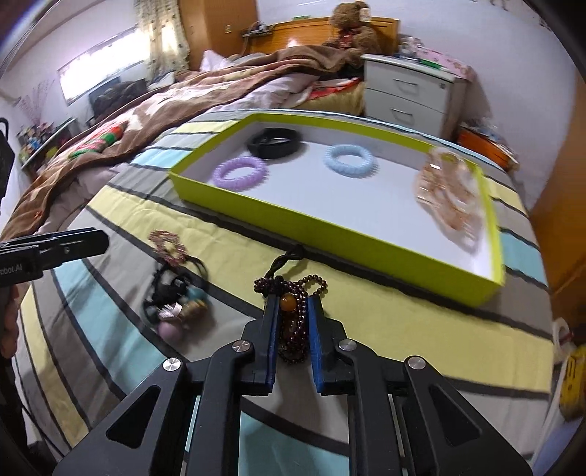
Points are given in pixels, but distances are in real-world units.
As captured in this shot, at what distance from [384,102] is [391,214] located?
896 mm

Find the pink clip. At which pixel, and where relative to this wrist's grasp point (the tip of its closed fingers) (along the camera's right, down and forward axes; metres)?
[451,194], offset (0.116, -0.074, 0.003)

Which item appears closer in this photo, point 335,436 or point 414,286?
point 335,436

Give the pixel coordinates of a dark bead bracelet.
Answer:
(293,322)

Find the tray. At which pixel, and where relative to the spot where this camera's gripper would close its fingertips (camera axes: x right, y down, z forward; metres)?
(330, 238), offset (0.022, -0.041, 0.006)

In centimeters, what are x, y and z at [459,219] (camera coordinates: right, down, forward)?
(12.6, -2.0, 13.4)

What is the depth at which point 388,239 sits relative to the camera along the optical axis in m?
0.153

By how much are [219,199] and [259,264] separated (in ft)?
0.193

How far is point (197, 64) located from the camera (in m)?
1.633

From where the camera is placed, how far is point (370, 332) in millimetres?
115

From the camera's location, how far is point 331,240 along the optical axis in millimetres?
136

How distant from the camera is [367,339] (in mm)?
113

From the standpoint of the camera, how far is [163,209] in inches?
7.78

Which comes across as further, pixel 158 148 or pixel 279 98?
pixel 279 98

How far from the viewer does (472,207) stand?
0.125 m

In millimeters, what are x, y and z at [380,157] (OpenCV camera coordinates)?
(97, -97, 220)

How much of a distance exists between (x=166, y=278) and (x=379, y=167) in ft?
0.715

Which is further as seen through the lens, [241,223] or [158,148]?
[158,148]

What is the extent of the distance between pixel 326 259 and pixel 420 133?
267 millimetres

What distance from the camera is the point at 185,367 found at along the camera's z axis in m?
0.065
